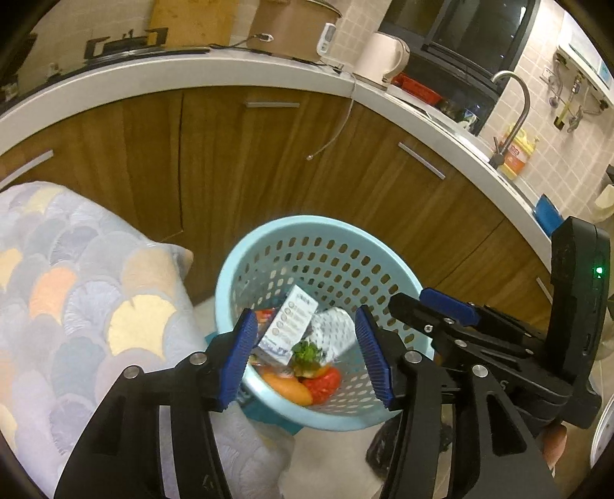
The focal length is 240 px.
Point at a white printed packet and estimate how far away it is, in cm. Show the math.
Pixel: (290, 326)
Edges: (274, 316), (304, 334)
Apparent span = √((304 - 274)² + (334 - 316)²) = 35 px
Real span ≈ 5.5 cm
Depth = focal length · real span / apparent span = 240 · 5.5 / 35 = 37.7 cm
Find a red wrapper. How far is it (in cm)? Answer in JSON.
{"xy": [324, 382], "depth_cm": 34.8}
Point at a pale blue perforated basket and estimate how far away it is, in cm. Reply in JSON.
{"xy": [307, 230], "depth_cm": 32.8}
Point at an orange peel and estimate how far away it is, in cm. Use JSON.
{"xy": [290, 386], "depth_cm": 32.7}
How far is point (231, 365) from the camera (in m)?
0.078
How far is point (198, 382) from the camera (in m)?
0.064
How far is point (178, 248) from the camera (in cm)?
20.6
